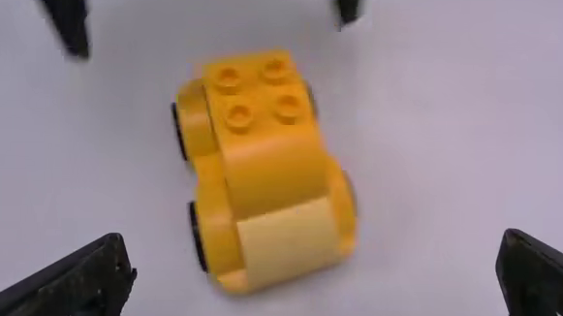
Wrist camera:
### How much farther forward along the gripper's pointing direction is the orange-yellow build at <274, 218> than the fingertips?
~2.4 centimetres

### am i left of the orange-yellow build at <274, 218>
No

